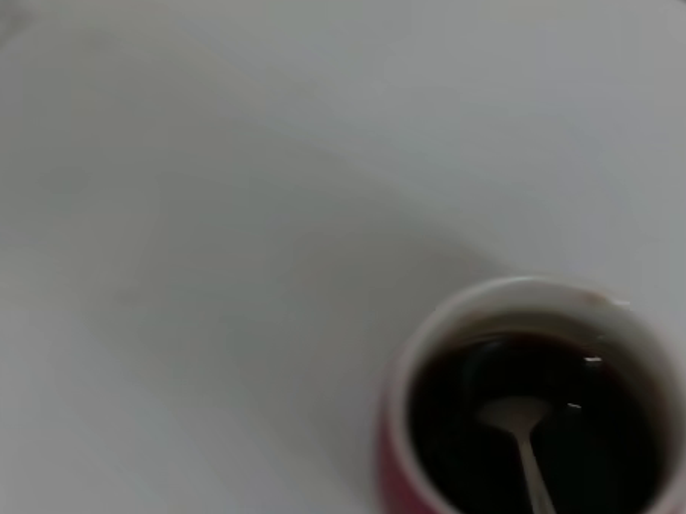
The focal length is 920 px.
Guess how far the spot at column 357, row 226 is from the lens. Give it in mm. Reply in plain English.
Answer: The range from the camera to the spot at column 357, row 226 is 359mm.
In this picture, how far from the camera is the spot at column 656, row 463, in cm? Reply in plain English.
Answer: In this image, the depth of the spot at column 656, row 463 is roughly 25.1cm.
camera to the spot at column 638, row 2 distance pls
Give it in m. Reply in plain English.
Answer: Seen from the camera, the spot at column 638, row 2 lies at a depth of 0.401m.
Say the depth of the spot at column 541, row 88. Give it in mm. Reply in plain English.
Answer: Measured from the camera, the spot at column 541, row 88 is 383mm away.
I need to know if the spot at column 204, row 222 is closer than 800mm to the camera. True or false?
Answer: true
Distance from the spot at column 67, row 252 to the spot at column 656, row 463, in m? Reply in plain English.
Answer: The spot at column 67, row 252 lies at a distance from the spot at column 656, row 463 of about 0.230m.
